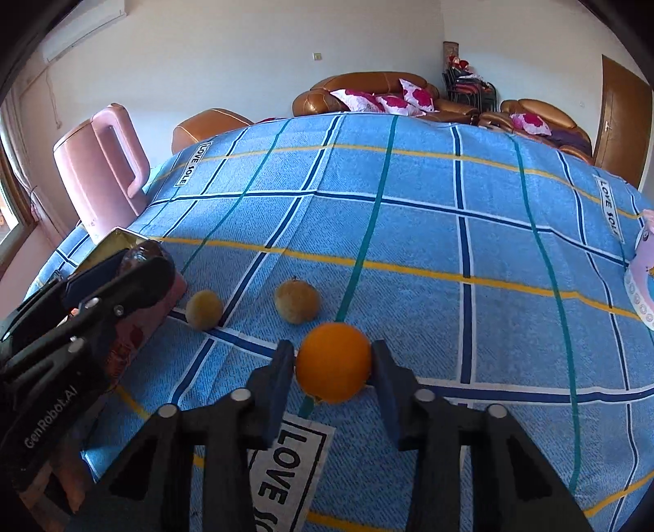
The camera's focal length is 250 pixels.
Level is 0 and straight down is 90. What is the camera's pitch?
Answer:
45°.
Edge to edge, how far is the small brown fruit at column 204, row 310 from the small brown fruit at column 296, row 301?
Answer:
1.6 inches.
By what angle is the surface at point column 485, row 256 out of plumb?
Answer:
90°.
